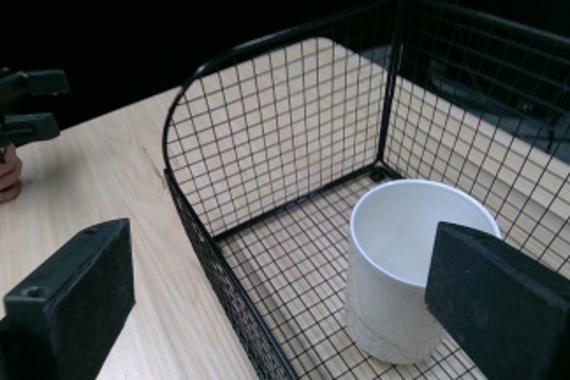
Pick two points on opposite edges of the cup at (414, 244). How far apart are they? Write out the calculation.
True size ≈ 11.9 cm
Edges: (355, 344), (449, 185)
Apparent size = √((449 - 355)² + (344 - 185)²) = 185 px
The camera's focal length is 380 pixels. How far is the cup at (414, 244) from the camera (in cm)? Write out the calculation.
Depth = focal length × true size / apparent size = 380 × 11.9 / 185 = 24.4 cm
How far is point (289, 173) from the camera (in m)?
0.401
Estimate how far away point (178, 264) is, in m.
0.339
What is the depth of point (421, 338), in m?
0.217
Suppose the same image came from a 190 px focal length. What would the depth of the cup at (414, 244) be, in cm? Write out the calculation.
Depth = focal length × true size / apparent size = 190 × 11.9 / 185 = 12.2 cm
